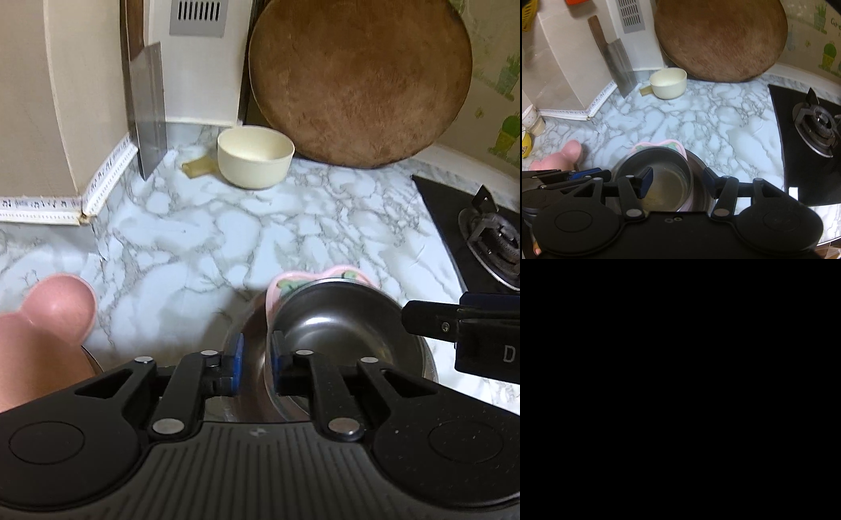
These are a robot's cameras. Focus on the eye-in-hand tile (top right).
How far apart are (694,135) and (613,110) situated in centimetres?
28.0

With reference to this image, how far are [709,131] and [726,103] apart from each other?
0.11 metres

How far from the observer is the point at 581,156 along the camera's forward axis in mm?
288

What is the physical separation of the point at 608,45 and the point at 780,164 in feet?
1.79

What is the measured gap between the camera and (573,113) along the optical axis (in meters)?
0.38

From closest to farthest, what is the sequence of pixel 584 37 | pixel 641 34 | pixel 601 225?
pixel 601 225, pixel 584 37, pixel 641 34

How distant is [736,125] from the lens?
13.52 inches

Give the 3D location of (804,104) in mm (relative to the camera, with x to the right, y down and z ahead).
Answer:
(404, -97, 342)

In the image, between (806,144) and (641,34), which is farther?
(641,34)

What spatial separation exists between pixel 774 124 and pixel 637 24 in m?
0.48

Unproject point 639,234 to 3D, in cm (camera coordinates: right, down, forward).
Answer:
(-1.4, 3.6, 4.4)

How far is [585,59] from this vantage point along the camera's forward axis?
0.981ft

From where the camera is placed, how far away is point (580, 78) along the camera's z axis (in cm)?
30.3

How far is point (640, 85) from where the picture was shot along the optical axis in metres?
0.51

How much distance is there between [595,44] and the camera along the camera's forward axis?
1.029ft

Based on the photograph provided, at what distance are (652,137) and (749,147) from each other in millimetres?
225

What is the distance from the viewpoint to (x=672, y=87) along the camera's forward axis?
386 mm

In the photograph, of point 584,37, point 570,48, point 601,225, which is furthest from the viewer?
point 584,37

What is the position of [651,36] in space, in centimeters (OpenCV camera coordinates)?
(-8.5, -30.2, 37.4)

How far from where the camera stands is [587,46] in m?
0.29

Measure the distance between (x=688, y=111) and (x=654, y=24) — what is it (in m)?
0.27

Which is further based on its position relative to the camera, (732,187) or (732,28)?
(732,28)

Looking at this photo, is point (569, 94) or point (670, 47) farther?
point (670, 47)
